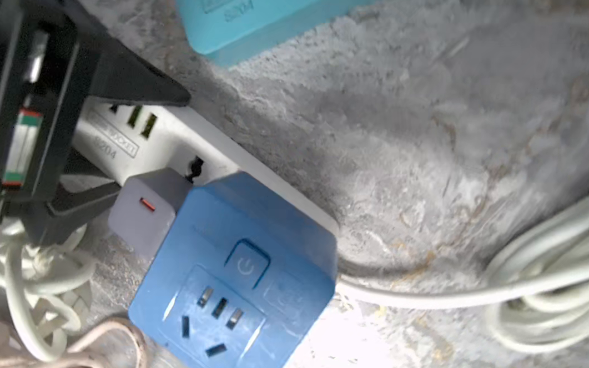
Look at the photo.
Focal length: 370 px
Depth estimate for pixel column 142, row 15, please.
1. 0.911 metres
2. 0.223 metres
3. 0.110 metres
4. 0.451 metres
2
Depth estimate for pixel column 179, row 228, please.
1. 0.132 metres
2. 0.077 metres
1
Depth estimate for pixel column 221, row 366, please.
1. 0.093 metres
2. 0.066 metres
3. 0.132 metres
3
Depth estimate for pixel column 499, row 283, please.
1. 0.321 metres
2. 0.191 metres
2
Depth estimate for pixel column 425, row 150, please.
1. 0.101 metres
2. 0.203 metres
2
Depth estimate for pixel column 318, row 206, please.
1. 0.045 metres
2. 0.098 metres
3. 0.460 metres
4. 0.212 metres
4
